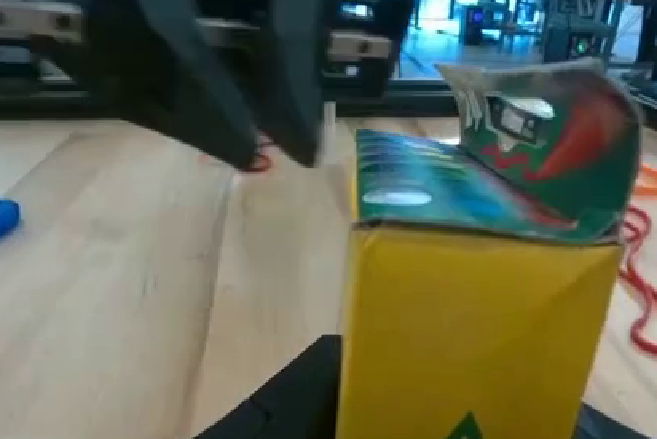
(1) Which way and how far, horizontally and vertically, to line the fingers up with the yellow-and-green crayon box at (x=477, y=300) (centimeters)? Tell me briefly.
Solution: The offset is 0.1 centimetres right and 3.4 centimetres up.
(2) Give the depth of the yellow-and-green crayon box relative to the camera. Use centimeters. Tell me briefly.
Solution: It's 5.1 centimetres away.
